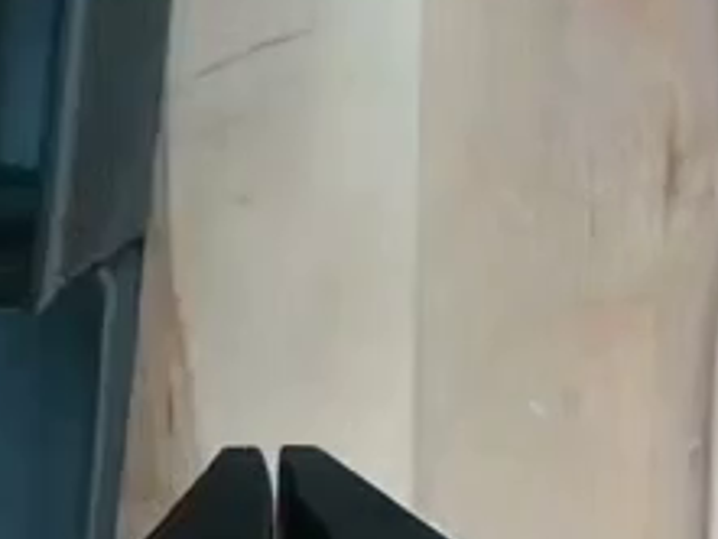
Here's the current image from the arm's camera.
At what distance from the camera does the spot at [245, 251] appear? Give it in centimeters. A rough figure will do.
19 cm

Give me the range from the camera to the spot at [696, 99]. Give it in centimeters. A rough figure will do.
20 cm

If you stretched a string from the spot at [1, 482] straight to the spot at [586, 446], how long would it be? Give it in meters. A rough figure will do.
0.11 m

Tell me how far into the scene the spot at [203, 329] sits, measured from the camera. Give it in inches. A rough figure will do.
8 in

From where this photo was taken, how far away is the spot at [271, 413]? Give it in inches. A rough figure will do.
8 in

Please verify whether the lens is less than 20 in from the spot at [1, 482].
yes

